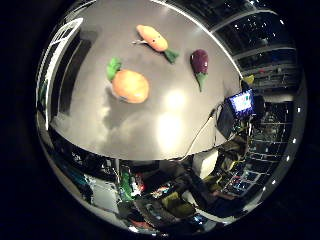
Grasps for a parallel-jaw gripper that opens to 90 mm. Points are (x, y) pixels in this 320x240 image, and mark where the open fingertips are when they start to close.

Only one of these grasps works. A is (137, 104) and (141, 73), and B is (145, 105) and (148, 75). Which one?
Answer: A

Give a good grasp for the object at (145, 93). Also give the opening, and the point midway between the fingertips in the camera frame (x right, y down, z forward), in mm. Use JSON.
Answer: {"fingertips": [[126, 102], [140, 73]], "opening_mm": 90, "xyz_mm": [-100, -34, 192]}

